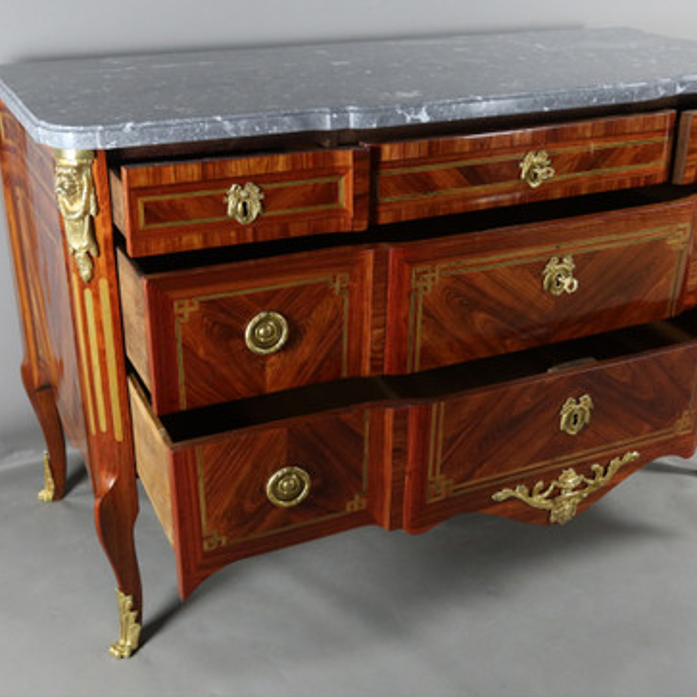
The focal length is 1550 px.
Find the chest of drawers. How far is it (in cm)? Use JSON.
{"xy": [408, 275], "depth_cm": 233.8}
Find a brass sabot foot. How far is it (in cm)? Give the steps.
Position in the image: (125, 626)
Endpoints: (125, 657), (127, 596)
Size in pixels = √((127 - 125)² + (657 - 596)²) = 61 px
Physical size ≈ 10.0 cm
Depth = focal length · physical size / size in pixels = 1550 · 10.0 / 61 = 254.1 cm
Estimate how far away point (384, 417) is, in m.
2.390
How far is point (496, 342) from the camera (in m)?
2.481
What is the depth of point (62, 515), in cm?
285.8
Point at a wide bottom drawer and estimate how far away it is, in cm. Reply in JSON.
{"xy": [482, 429], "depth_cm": 245.9}
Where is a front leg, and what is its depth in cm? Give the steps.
Position in the image: (100, 373)
Endpoints: (77, 150), (131, 653)
Size in pixels = √((131 - 77)² + (653 - 150)²) = 506 px
Physical size ≈ 74.2 cm
Depth = focal length · physical size / size in pixels = 1550 · 74.2 / 506 = 227.3 cm
